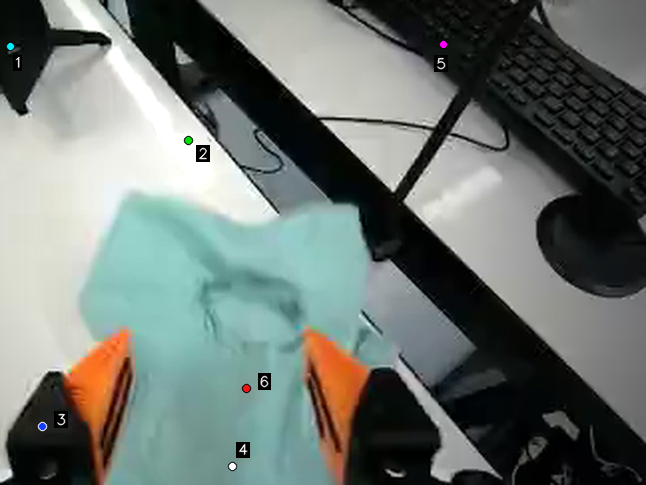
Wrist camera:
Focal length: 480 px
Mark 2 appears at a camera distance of 414 millimeters.
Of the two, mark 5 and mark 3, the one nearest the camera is mark 3.
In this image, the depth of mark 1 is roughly 312 millimeters.
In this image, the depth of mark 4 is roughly 277 millimeters.
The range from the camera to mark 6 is 300 millimeters.
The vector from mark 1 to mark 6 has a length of 295 millimeters.
